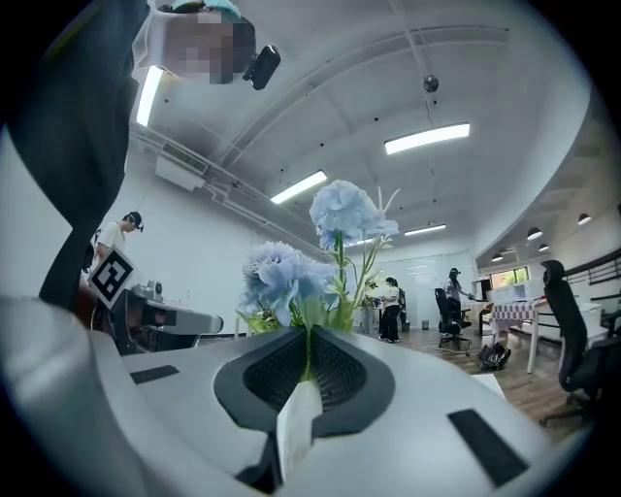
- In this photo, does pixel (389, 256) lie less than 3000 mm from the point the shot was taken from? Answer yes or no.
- No.
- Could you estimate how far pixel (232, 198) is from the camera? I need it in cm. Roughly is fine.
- 330 cm.
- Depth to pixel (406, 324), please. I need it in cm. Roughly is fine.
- 367 cm.
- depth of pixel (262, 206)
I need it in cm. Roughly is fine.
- 400 cm.
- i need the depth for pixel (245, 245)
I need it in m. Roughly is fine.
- 3.62 m.
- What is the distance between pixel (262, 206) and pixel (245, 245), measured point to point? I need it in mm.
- 1241 mm.
